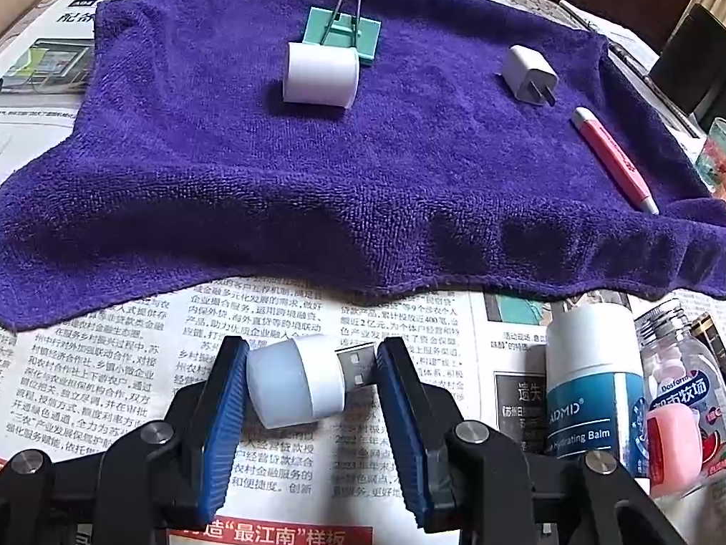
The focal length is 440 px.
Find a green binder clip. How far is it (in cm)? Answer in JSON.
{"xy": [337, 29], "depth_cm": 22.5}
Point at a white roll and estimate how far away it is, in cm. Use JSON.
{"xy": [321, 74], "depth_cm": 18.0}
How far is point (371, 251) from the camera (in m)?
0.132
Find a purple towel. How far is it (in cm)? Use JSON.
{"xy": [185, 175], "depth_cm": 12.0}
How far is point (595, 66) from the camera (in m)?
0.272
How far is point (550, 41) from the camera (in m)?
0.284
